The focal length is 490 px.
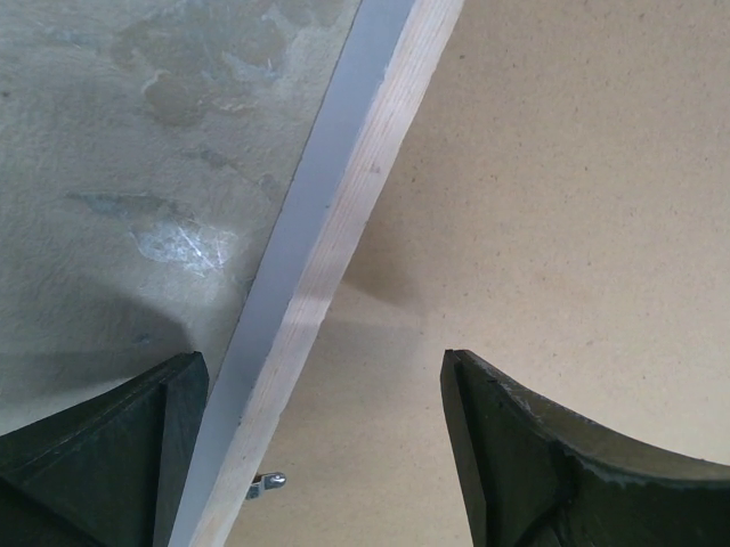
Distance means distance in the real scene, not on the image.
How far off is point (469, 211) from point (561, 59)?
0.206ft

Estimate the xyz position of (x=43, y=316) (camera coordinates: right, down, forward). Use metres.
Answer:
(-0.079, 0.011, 0.118)

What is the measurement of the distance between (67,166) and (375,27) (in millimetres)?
82

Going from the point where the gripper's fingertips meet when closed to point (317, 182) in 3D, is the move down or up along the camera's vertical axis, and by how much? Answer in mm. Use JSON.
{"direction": "up", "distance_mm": 52}

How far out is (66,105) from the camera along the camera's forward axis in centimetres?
10.0

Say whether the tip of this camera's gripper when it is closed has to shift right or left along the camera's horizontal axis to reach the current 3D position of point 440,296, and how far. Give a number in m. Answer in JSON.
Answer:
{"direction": "right", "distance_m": 0.042}

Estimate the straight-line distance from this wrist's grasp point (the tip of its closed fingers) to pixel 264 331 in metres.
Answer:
0.021

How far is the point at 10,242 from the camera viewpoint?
10.6 cm

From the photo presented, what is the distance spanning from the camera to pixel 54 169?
0.342 ft

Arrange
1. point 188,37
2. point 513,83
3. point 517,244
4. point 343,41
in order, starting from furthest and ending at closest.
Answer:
point 517,244 > point 513,83 > point 343,41 > point 188,37

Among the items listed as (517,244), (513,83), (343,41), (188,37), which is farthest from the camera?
(517,244)

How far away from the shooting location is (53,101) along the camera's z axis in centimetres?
9.8

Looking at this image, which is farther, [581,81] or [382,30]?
[581,81]

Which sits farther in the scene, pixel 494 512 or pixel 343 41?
pixel 343 41

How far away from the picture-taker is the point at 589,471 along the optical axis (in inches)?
2.61

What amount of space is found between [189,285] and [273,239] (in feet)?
0.089

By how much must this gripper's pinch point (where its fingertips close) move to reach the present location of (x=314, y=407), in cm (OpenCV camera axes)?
(-0.8, 2.7, 4.8)

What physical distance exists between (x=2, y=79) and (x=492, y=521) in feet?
0.448

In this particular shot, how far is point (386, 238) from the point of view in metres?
0.169

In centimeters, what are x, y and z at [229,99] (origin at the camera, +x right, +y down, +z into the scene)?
(-3.3, -4.3, 11.9)

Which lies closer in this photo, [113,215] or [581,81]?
[113,215]

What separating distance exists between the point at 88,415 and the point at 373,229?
103 mm

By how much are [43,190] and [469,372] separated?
110 millimetres

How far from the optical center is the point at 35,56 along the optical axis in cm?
9.3

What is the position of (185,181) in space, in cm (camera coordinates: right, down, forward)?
(-4.5, -2.3, 12.2)

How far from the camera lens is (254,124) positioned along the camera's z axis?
126 millimetres

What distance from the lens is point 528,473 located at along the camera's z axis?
8.8cm
